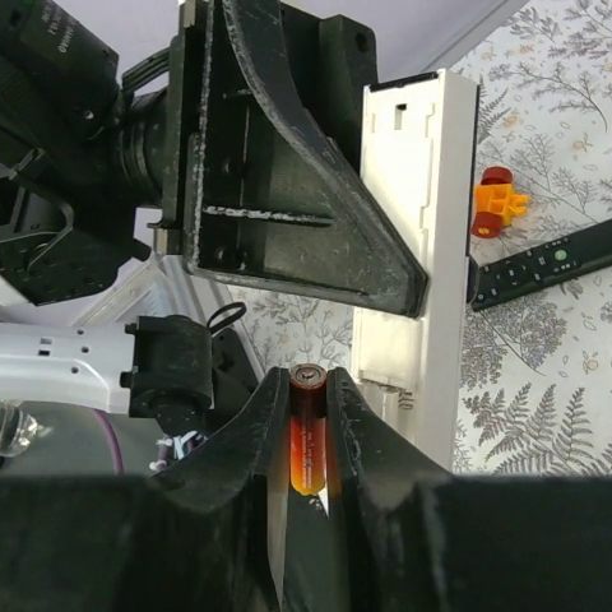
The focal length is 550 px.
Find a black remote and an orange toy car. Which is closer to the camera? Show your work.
Black remote: pixel (570, 255), depth ≈ 43.6 cm
Orange toy car: pixel (495, 205), depth ≈ 48.3 cm
Compare the depths: 43.6 < 48.3
Closer to the camera: black remote
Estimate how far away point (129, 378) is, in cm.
43.6
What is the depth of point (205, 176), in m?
0.185
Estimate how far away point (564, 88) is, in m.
0.527
